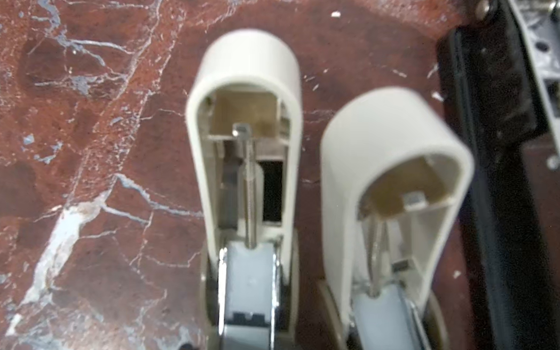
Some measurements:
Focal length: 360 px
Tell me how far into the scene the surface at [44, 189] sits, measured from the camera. 12.8 centimeters
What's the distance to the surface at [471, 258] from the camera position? 12.4 centimeters
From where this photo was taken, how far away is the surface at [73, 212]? 12.6 centimeters
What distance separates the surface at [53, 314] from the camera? 11.8 centimeters
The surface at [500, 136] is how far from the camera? 11.9 centimeters
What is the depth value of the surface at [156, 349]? 11.7 centimeters
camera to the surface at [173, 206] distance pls 12.8 centimeters
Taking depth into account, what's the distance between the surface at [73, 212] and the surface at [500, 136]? 14.5 centimeters
